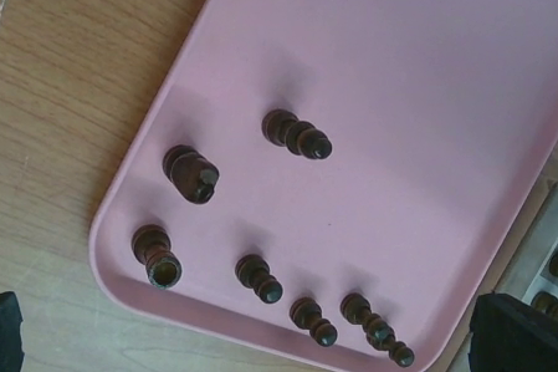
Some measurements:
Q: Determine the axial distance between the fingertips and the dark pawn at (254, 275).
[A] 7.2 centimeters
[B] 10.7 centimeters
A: [B]
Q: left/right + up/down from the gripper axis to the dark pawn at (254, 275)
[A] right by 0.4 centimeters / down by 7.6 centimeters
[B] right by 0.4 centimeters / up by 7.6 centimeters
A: [A]
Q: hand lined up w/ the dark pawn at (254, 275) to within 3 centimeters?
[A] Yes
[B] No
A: [B]
